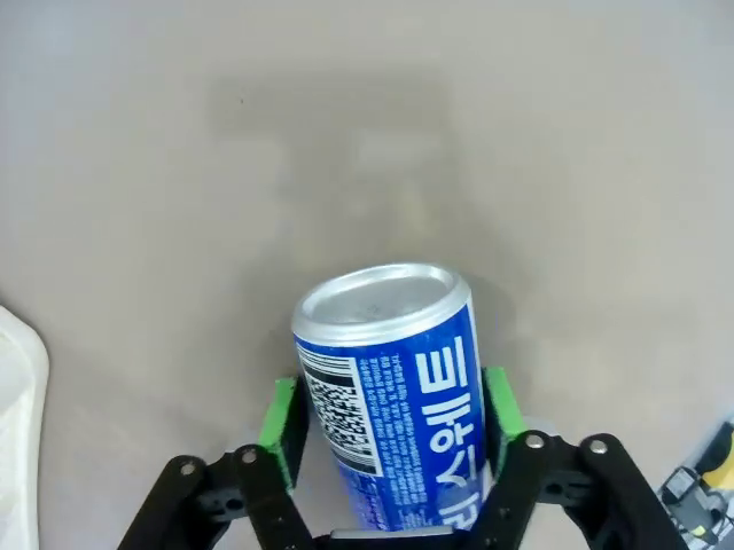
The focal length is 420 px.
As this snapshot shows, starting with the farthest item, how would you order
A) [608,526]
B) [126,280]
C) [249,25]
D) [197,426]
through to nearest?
[197,426] → [126,280] → [249,25] → [608,526]

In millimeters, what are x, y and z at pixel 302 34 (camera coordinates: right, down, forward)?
(-22, -79, 115)

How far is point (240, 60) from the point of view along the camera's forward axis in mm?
116

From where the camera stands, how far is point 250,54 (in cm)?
11.6

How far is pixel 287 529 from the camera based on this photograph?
0.245 feet

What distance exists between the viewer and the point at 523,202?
13.8 centimetres

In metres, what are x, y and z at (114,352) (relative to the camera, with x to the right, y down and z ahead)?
(-0.100, 0.028, 0.140)

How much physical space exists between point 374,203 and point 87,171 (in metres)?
0.103

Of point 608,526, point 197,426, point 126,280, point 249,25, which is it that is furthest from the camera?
point 197,426

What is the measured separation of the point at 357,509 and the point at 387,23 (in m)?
0.157

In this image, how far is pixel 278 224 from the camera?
0.435 ft

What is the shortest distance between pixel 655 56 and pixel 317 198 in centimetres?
15.1

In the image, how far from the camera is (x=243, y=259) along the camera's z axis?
0.443 ft

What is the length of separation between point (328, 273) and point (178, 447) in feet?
0.334

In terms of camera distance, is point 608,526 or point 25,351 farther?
point 25,351

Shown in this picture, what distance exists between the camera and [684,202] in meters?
0.143

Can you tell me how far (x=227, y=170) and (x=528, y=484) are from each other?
125 mm

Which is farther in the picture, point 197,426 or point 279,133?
point 197,426

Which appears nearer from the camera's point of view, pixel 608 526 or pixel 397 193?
pixel 608 526

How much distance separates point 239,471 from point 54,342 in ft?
0.361

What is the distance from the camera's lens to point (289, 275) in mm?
138

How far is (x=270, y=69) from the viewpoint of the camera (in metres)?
0.118

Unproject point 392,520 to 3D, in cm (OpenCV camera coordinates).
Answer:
(0.7, 7.3, 11.2)
